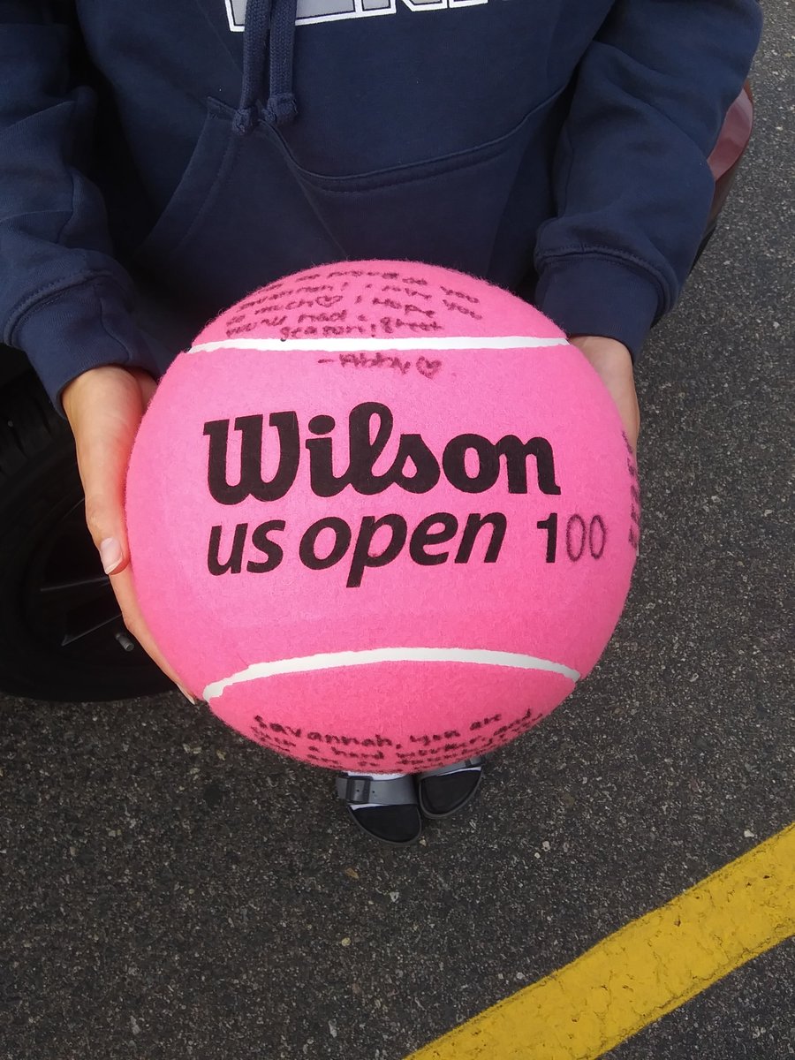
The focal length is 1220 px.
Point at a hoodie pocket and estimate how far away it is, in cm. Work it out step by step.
Location: (345, 215)
Edges: (152, 231), (549, 190)
Size in pixels = √((549 - 152)² + (231 - 190)²) = 399 px
Actual size ≈ 27.1 cm
Depth = focal length × actual size / size in pixels = 1220 × 27.1 / 399 = 82.9 cm
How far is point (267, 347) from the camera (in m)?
0.69
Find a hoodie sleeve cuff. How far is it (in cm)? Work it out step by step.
Location: (81, 336)
Edges: (11, 344), (139, 329)
Size in pixels = √((139 - 11)² + (344 - 329)²) = 129 px
Actual size ≈ 8.2 cm
Depth = focal length × actual size / size in pixels = 1220 × 8.2 / 129 = 77.6 cm
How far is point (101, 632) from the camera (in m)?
1.13
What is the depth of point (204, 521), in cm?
67.0
